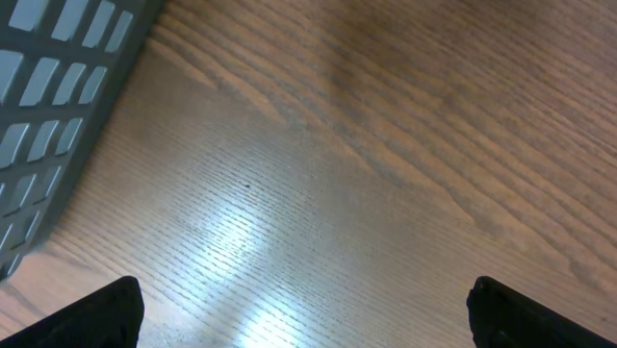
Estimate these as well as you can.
Input: Between the point at (x=79, y=6) and the point at (x=108, y=42), how far is it? (in mm) Digits only.
Output: 40
Input: What is the depth value of the point at (x=55, y=277)? (in mm) Digits only.
Output: 286
Input: Could you check which is nearer to the camera, the point at (x=484, y=273) or the point at (x=79, y=6)?
Output: point at (x=79, y=6)
Input: What distance separates the point at (x=124, y=214) from the camera? (in mm) Digits only.
Output: 274
